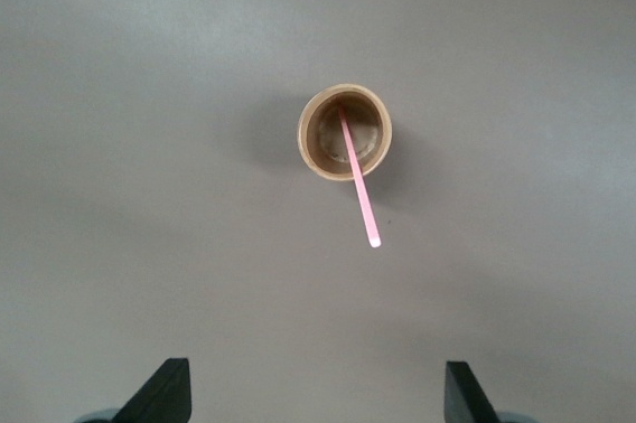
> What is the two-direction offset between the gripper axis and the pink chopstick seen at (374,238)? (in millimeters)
30 millimeters right, then 22 millimeters up
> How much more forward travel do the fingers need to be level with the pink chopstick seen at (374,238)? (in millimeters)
163 millimeters
